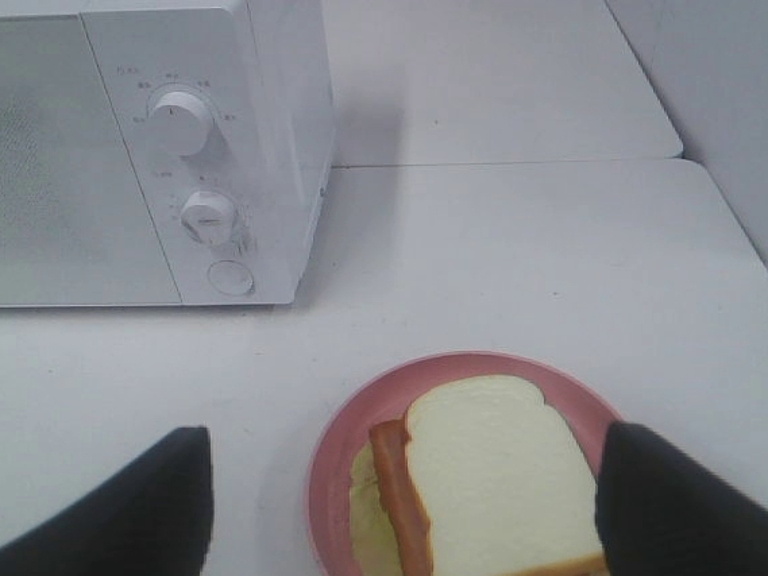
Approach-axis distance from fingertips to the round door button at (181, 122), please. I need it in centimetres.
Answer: 34.0
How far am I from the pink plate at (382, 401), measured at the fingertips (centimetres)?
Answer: 34.3
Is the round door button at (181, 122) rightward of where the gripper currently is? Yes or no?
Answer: no
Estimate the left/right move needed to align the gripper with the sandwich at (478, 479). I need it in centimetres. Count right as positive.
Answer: 4.6
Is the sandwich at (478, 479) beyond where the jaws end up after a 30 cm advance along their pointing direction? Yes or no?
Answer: no
